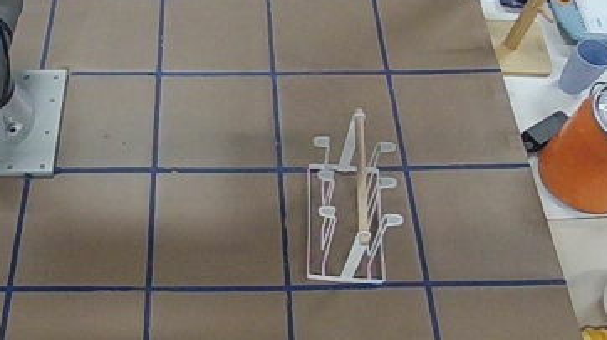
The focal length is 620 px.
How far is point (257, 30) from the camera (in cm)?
135.2
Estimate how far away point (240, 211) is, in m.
1.14
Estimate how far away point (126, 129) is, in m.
1.23
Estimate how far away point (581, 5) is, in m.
1.45
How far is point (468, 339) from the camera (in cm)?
101.1
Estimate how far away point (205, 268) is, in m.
1.08
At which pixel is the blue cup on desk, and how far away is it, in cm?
(589, 61), 130.2 cm
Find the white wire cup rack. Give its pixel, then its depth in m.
(344, 218), 1.118 m
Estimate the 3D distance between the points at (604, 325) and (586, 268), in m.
0.13
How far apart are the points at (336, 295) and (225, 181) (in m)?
0.29
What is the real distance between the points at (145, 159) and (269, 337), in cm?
41.4
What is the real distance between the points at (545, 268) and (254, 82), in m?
0.65
